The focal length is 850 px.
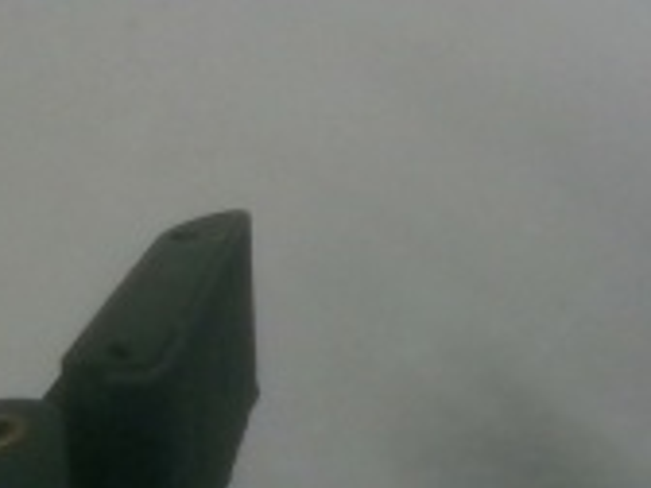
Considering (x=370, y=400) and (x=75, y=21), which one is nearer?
(x=370, y=400)

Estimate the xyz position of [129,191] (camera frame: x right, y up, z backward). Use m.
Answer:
(-0.037, 0.010, -0.164)

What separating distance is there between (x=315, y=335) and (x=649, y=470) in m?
0.058

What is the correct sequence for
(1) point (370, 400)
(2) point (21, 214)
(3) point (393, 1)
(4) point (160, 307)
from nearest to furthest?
(4) point (160, 307) → (1) point (370, 400) → (2) point (21, 214) → (3) point (393, 1)

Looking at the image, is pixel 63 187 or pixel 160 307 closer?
pixel 160 307

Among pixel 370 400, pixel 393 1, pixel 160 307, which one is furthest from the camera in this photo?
pixel 393 1

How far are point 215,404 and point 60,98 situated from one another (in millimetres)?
114

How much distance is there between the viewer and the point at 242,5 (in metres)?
0.187

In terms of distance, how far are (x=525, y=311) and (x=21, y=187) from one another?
0.098 m

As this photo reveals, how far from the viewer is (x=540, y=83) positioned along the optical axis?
0.169 meters

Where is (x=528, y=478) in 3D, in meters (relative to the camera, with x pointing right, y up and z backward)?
(0.032, -0.036, -0.129)

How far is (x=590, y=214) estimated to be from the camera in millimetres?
152

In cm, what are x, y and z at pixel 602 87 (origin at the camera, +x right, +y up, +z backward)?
(5.7, 3.2, -16.7)

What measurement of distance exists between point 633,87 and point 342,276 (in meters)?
0.072

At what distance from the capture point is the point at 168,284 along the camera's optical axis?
8.2 cm

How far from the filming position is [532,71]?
0.559ft

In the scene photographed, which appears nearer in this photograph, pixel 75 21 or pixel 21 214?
pixel 21 214

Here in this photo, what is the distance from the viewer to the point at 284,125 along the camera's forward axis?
16.9 centimetres

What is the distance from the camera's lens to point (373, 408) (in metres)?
0.138

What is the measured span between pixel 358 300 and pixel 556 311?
34mm

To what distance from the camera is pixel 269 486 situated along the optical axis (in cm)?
13.3

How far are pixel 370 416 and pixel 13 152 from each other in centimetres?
8.9

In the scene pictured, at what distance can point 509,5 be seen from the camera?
18.1cm
